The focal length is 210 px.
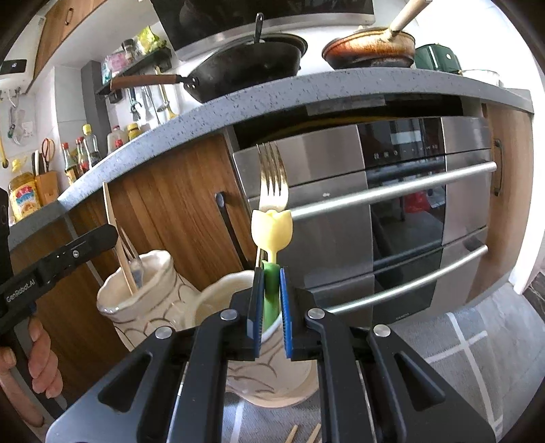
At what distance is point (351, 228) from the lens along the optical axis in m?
0.35

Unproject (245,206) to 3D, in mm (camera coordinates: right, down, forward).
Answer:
(-40, -28, 342)

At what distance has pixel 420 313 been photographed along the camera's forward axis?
17.37 inches

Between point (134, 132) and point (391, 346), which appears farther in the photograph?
point (134, 132)

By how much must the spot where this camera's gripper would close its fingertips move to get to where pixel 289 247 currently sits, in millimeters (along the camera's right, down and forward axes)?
(33, 6, 241)

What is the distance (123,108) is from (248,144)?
91.6 cm

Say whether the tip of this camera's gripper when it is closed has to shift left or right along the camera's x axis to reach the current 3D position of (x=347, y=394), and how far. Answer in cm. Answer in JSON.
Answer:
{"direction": "right", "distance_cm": 2.0}

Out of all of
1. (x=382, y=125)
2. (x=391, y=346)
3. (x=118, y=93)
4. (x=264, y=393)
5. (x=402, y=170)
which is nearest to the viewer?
(x=391, y=346)

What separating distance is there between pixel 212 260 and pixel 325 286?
23.0cm

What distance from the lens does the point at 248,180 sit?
1.059ft

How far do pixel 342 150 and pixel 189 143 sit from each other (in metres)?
0.24

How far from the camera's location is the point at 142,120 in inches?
29.71

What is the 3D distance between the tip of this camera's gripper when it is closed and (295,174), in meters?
0.22

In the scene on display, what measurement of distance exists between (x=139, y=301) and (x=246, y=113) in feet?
0.83

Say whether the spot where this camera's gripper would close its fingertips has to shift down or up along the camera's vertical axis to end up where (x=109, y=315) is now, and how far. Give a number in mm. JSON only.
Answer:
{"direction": "down", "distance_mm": 31}

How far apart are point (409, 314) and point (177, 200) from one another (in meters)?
0.62

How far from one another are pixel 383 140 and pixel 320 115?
0.482ft

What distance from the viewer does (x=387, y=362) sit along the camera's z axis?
0.05 metres

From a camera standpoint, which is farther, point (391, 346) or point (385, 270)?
point (385, 270)

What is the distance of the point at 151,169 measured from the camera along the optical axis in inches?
12.37

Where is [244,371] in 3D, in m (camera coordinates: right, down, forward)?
(-0.017, 0.095, 0.110)

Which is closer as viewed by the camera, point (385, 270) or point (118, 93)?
point (385, 270)

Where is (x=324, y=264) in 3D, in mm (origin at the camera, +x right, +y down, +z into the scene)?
(103, 77, 384)

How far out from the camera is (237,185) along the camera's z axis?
12.84 inches

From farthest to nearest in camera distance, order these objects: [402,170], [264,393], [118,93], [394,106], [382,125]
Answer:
[118,93], [394,106], [402,170], [382,125], [264,393]

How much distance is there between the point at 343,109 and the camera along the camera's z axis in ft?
1.21

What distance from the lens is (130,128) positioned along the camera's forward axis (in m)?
0.73
